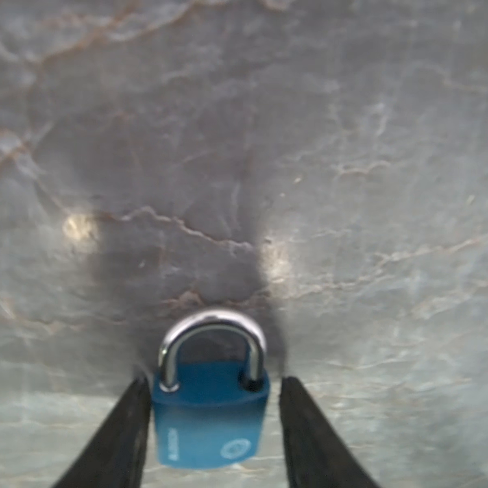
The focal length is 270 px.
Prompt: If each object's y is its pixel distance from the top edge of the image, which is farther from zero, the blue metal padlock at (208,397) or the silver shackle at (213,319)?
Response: The blue metal padlock

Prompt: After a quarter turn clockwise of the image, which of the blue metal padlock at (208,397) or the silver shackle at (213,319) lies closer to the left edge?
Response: The blue metal padlock

